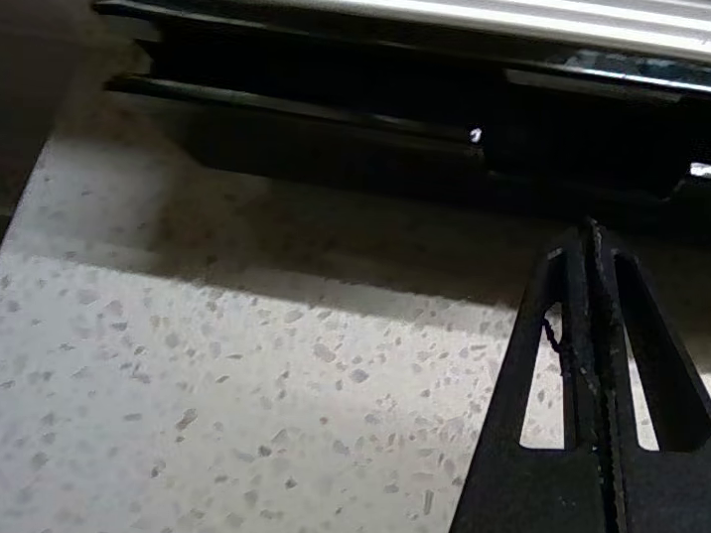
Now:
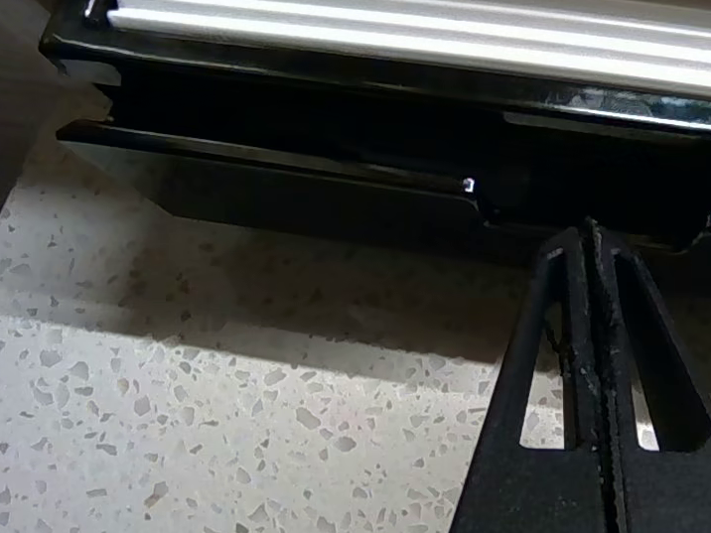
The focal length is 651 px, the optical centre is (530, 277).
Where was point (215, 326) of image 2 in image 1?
[239, 269]
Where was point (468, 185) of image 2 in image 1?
[475, 135]
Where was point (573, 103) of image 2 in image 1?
[569, 63]
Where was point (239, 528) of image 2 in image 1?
[263, 450]
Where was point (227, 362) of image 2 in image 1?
[250, 302]
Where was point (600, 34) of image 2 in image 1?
[594, 2]
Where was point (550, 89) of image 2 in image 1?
[549, 50]
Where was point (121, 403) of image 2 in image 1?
[153, 338]
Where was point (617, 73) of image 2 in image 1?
[609, 37]
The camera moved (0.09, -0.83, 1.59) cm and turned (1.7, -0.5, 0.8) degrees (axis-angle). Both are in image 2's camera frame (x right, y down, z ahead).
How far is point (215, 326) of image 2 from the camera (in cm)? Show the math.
Same point in image 1: (239, 269)
Lens distortion: small
With the camera's turn undone = (239, 269) rotated by (-1.7, 0.5, -0.8) degrees = (246, 292)
Parallax in y = 292 - 326 = -34 px
Pixels from centre = 292 - 277 = 15 px
Depth = (focal length * move down - pixels from centre * move ahead) / parallax = (651 * (-0.83) - 15 * 1.59) / (-34) = (-540.33 - 23.85) / (-34) = -564.18 / (-34) = 16.6 cm
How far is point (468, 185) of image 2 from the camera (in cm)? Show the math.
Same point in image 1: (475, 135)
Lens distortion: small
With the camera's turn undone = (475, 135) rotated by (-1.7, 0.5, -0.8) degrees = (479, 156)
Parallax in y = 156 - 185 = -29 px
Pixels from centre = 156 - 277 = -121 px
Depth = (focal length * move down - pixels from centre * move ahead) / parallax = (651 * (-0.83) - (-121) * 1.59) / (-29) = (-540.33 - (-192.39)) / (-29) = -347.94 / (-29) = 12.0 cm
